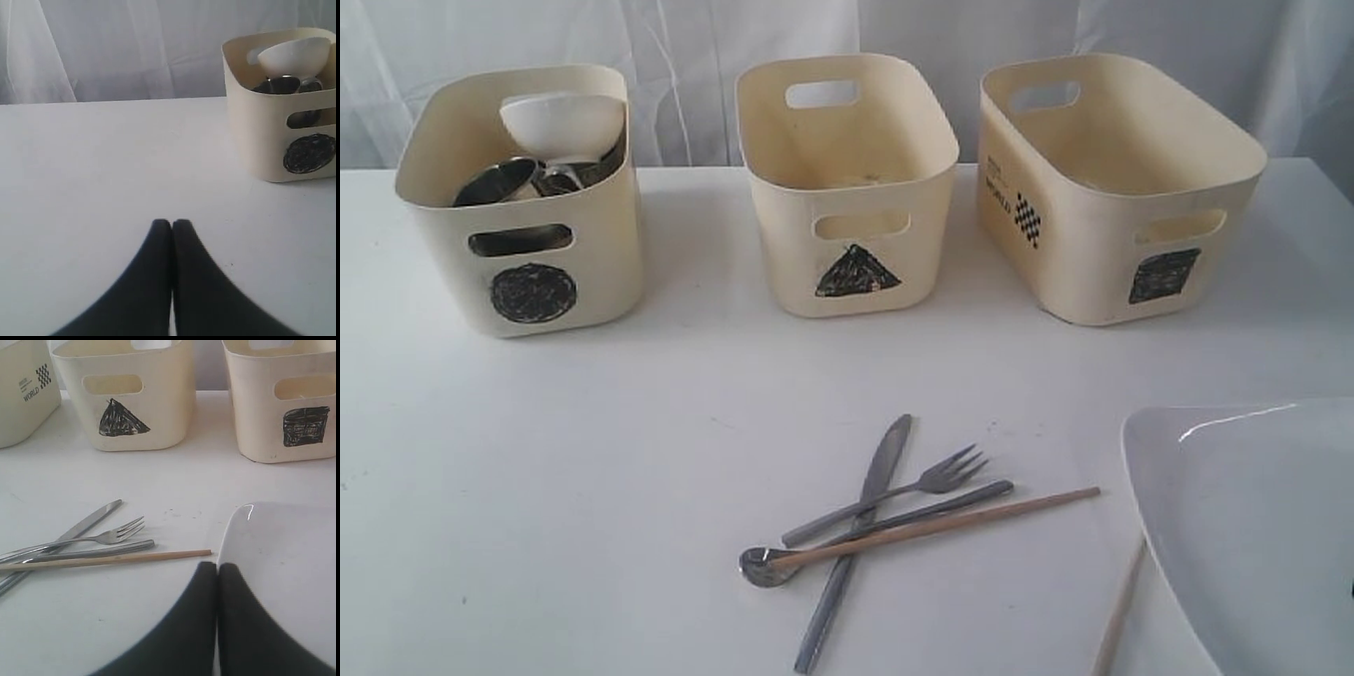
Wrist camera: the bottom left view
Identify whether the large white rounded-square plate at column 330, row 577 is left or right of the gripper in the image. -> right
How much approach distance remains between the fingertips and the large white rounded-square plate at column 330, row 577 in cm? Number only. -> 17.3
